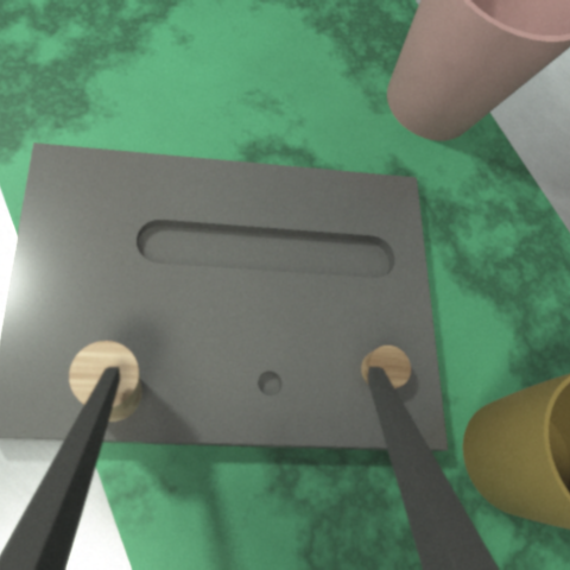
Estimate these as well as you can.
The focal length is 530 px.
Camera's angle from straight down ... 24°
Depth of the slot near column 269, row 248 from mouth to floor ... 0.7 cm
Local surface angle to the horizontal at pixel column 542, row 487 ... 88°
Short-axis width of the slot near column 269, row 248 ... 2.2 cm
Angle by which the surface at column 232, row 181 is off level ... 0°
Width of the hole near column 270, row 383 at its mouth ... 1.1 cm
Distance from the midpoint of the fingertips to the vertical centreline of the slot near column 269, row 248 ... 7.4 cm
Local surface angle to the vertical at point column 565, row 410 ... 5°
